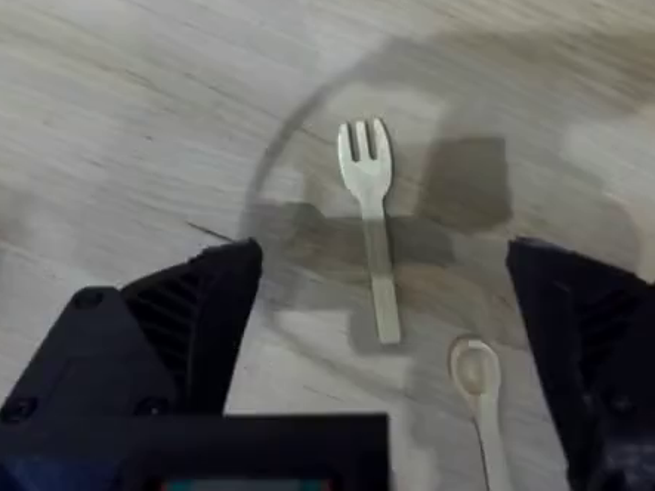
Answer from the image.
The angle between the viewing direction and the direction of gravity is 15 degrees.
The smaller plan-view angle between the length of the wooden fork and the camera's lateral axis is 80 degrees.
